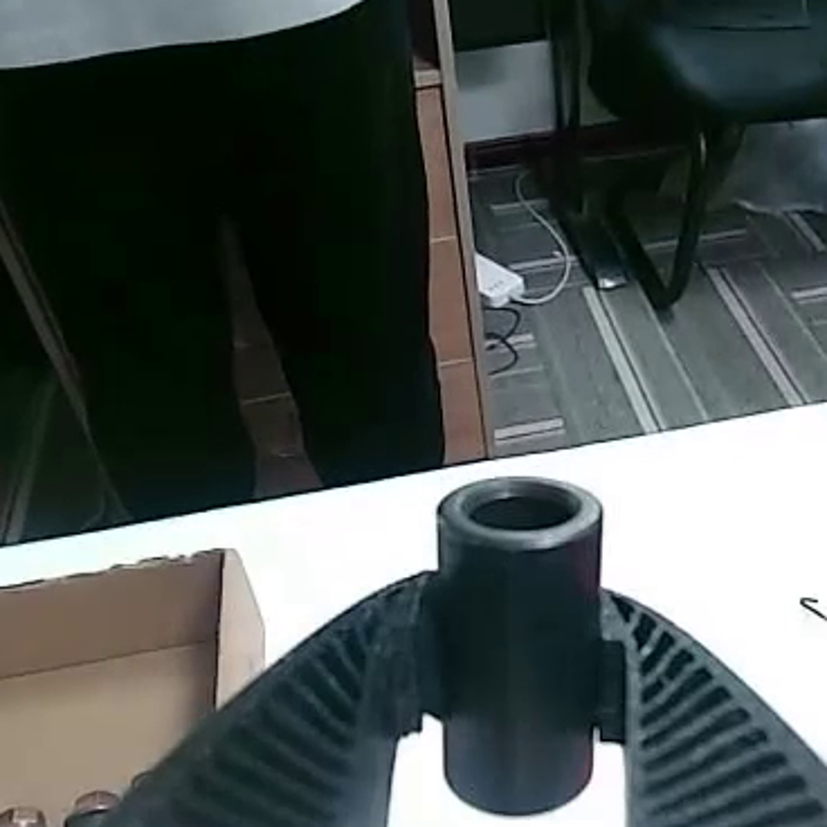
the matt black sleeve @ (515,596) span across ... 2cm
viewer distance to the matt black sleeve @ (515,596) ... 13cm
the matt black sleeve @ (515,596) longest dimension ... 5cm
